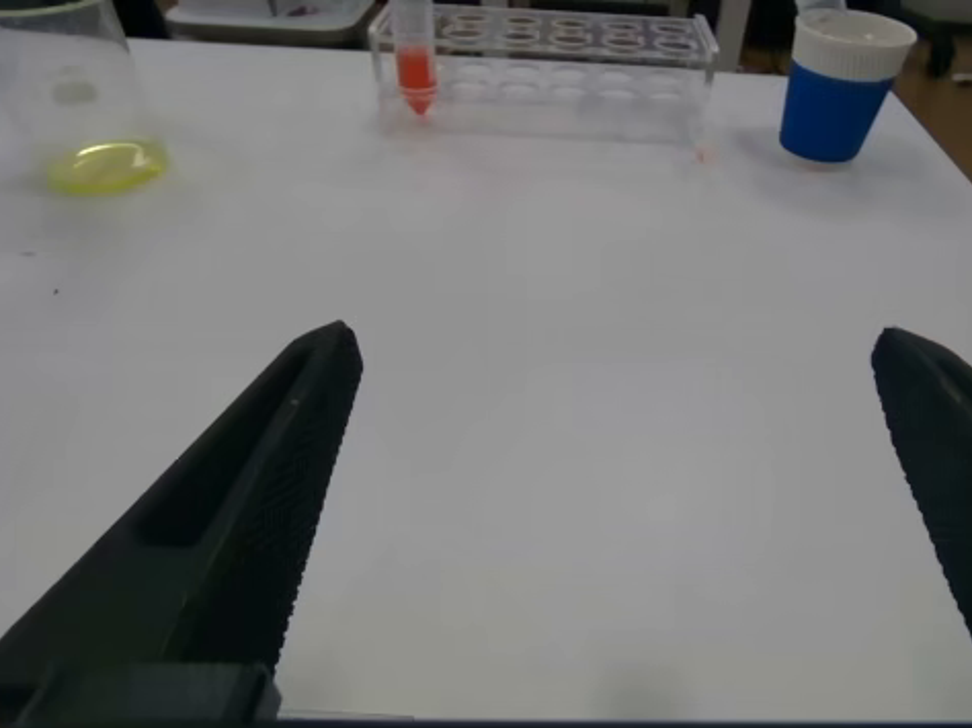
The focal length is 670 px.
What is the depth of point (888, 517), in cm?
27.2
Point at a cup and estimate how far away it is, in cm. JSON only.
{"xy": [852, 44], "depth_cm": 41.7}
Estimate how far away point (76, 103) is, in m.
0.383
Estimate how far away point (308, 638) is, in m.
0.225
